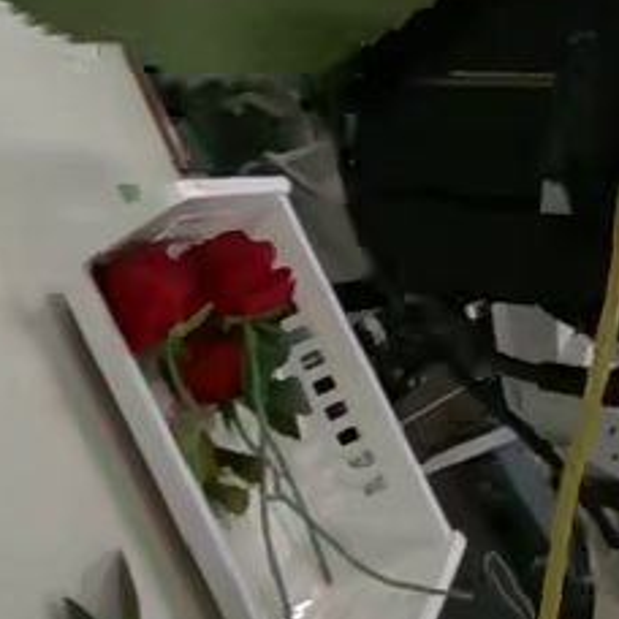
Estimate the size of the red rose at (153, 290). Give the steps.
True span ≈ 6.2 cm
Opposite edges: (134, 251), (172, 329)
Apparent span = √((172 − 134)² + (329 − 251)²) = 87 px
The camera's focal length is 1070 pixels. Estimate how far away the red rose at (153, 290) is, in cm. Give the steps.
Depth = focal length × true span ÷ apparent span = 1070 × 6.2 ÷ 87 = 76.3 cm
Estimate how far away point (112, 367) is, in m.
0.73
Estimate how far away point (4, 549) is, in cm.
59.4
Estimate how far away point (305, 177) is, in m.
2.12
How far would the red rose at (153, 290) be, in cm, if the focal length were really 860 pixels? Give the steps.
Depth = focal length × true span ÷ apparent span = 860 × 6.2 ÷ 87 = 61.3 cm
